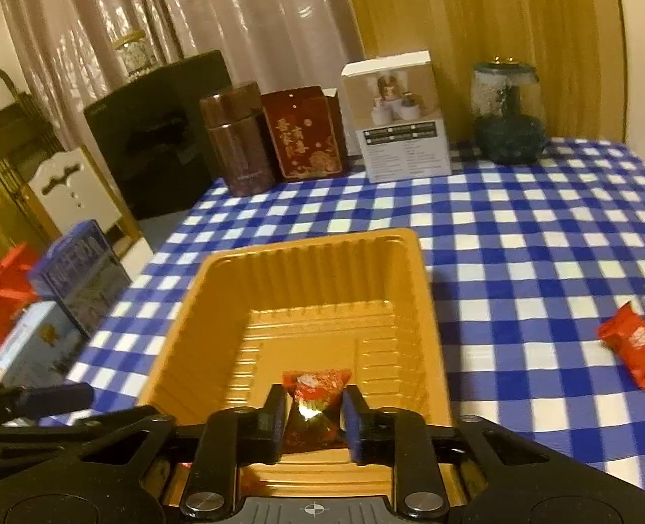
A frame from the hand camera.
- straight-line distance the orange tray seen at column 315, row 259 to the surface at column 50, row 318: 0.71 m
- closest to lens, the red snack seen at column 315, row 404 or the orange tray seen at column 315, row 259: The red snack
- nearest pick (the surface at column 290, row 157, the surface at column 125, row 301): The surface at column 125, row 301
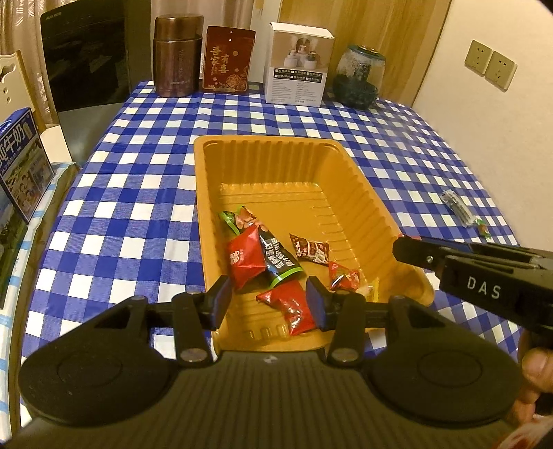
- straight-line distance the surface at column 125, row 129 to the orange tray seen at column 204, row 193: 0.30 m
- closest to lens, the orange tray seen at column 204, row 193 or the surface at column 233, row 226: The orange tray seen at column 204, row 193
- nearest pick (the surface at column 395, row 148, the red packet seen at column 294, row 311): The red packet seen at column 294, row 311
